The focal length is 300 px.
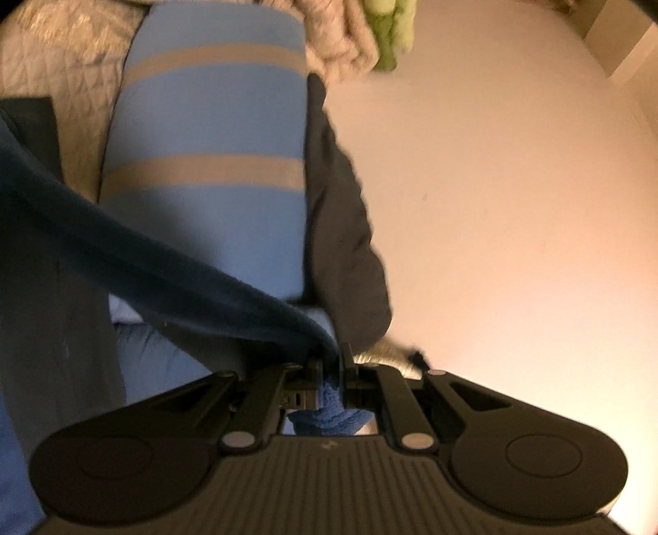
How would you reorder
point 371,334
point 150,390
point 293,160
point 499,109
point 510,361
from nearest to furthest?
point 150,390 → point 293,160 → point 371,334 → point 510,361 → point 499,109

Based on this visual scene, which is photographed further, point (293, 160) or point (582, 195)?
point (582, 195)

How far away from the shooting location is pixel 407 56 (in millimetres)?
741

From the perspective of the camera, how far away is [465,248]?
2.154 ft

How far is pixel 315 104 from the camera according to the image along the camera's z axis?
0.429 metres

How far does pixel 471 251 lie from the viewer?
0.653 m

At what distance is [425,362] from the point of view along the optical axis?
55.1 centimetres

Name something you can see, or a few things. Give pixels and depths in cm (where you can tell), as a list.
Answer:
- pale wall [513, 185]: 65.7 cm
- fleece [164, 268]
- beige throw [350, 45]: 58.7 cm

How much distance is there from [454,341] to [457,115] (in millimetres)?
593

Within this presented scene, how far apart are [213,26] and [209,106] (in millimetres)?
176

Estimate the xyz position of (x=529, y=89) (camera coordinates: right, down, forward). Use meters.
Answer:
(0.651, -0.604, 0.681)

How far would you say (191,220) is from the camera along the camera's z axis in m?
0.342

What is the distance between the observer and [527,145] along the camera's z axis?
66.3 cm

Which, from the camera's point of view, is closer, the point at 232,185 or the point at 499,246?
the point at 232,185

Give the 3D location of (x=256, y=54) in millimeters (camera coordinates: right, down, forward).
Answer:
(-107, -336, 365)

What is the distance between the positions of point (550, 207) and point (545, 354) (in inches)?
15.03

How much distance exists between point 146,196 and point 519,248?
29.97 inches

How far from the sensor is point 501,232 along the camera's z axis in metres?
0.649
